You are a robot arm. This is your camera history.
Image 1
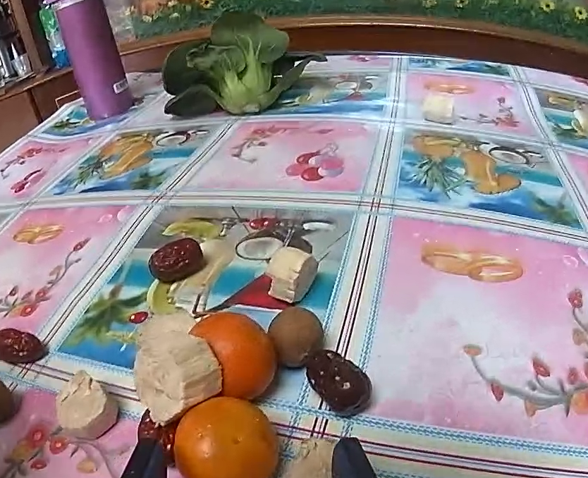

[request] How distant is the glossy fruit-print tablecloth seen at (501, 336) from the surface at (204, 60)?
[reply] Approx. 34.1 centimeters
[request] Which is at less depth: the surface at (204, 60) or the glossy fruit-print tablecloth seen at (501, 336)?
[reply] The glossy fruit-print tablecloth seen at (501, 336)
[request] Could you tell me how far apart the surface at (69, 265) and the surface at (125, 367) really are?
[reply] Approx. 10.5 centimeters
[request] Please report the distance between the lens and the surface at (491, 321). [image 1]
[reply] Approx. 17.8 centimeters
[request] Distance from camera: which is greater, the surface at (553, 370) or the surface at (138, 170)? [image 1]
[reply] The surface at (138, 170)
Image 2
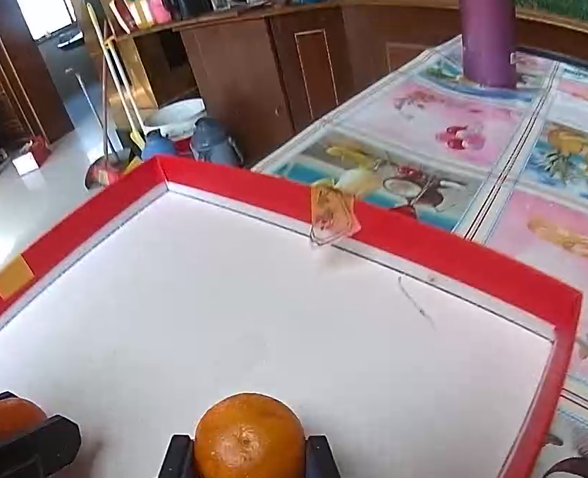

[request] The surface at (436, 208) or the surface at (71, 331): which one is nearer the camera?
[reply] The surface at (71, 331)
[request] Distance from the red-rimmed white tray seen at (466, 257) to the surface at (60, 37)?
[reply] Approx. 492.6 centimeters
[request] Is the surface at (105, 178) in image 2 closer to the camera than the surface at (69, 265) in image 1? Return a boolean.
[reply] False
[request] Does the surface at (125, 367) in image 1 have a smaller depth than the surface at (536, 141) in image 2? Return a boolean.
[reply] True
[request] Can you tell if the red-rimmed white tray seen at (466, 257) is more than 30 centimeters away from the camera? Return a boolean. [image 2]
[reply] False
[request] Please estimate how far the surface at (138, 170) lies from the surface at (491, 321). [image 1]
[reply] Approx. 28.6 centimeters
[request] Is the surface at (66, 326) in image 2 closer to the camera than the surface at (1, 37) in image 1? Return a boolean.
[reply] True
